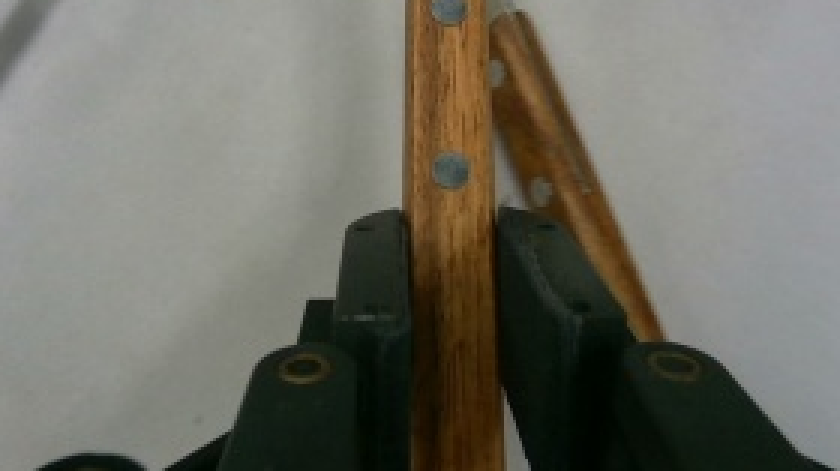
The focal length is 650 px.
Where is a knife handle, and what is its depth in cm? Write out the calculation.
Location: (544, 145)
Endpoints: (529, 197), (593, 170)
Span in the image = √((593 − 529)² + (197 − 170)²) = 69 px
Real span ≈ 1.3 cm
Distance = focal length × real span ÷ span in the image = 650 × 1.3 ÷ 69 = 12.2 cm
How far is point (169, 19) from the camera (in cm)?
14.5
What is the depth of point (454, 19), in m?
0.09
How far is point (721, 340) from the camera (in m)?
0.13
